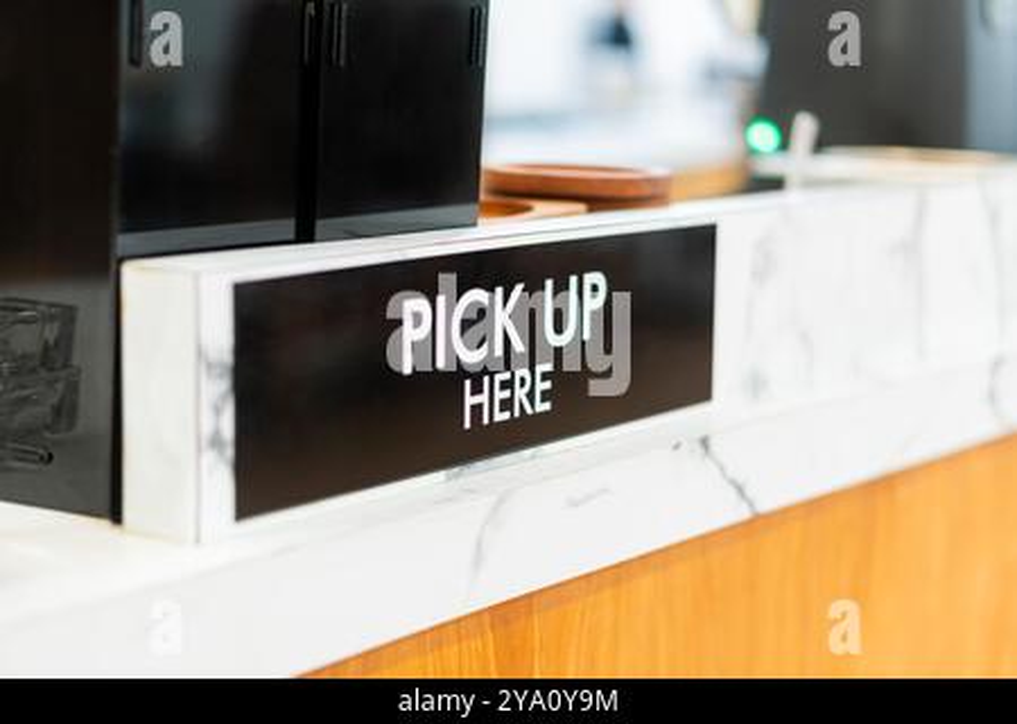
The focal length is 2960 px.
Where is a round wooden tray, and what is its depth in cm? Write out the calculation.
Location: (579, 182)
Edges: (484, 179), (670, 186)
Span in pixels = sqrt((670 - 484)^2 + (186 - 179)^2) = 186 px
Actual span ≈ 19.0 cm
Distance from the camera = focal length * actual span / span in pixels = 2960 * 19.0 / 186 = 302.4 cm
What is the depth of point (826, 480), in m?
3.106
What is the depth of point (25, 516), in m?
2.525
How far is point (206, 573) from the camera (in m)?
2.397
